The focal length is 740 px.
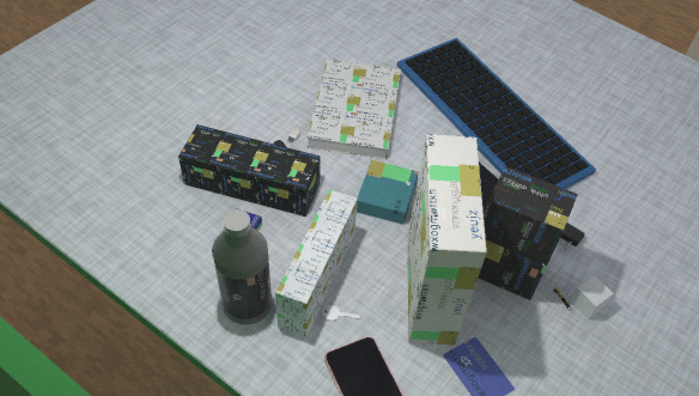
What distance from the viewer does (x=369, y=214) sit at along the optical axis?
42.57 inches

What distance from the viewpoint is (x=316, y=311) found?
96.6 cm

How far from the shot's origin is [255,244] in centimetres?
86.3

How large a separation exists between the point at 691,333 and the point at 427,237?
437 millimetres

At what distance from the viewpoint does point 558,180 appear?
1121mm

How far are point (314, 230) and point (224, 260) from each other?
5.56 inches

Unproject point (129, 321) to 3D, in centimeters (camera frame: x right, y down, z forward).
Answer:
(-57.8, 32.5, 196.4)

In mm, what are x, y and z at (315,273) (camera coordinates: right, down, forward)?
(-42, 93, 917)

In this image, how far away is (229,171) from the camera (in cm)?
104.7

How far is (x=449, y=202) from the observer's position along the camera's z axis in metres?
0.827

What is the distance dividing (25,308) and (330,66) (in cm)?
121.3

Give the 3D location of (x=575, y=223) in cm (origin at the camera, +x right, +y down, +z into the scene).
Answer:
(33.7, 3.7, 109.3)

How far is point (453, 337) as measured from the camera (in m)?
0.942

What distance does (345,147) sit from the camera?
1.150 m

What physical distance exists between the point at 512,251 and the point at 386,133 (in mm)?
309

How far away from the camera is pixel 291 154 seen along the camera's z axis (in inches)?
41.90

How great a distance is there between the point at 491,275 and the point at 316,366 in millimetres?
269

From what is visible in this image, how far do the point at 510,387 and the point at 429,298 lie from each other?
17.3 cm
